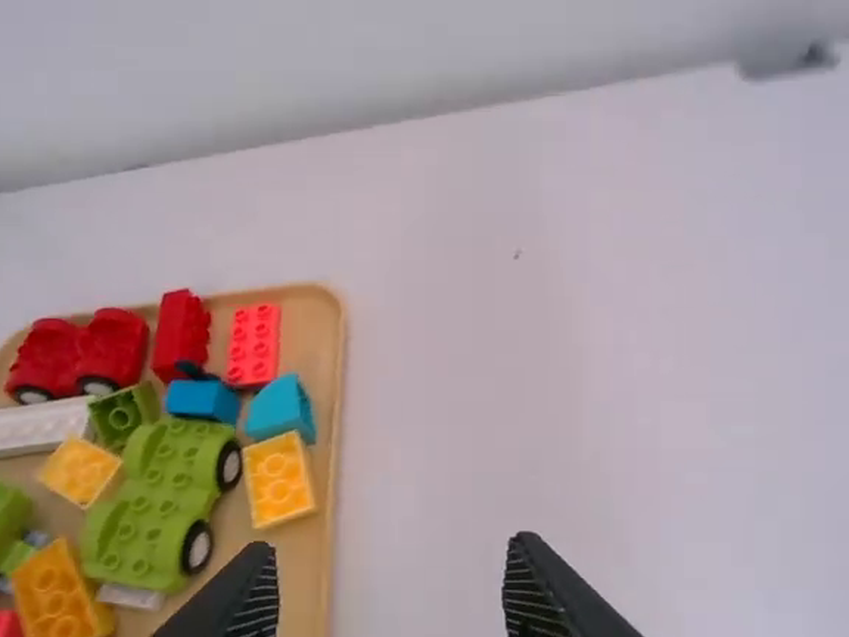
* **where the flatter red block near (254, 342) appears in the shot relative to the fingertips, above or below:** above
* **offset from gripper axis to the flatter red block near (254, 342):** left: 3.5 inches, then down: 3.3 inches
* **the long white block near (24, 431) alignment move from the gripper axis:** left: 9.4 inches, then down: 5.2 inches
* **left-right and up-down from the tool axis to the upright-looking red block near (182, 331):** left: 5.2 inches, then down: 2.9 inches
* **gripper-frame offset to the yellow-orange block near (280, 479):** left: 2.3 inches, then down: 4.7 inches, then forward: 7.0 inches
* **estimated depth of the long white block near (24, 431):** 14.6 inches
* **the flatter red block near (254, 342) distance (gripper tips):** 11.9 inches
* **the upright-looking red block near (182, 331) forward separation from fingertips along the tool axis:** 10.5 inches
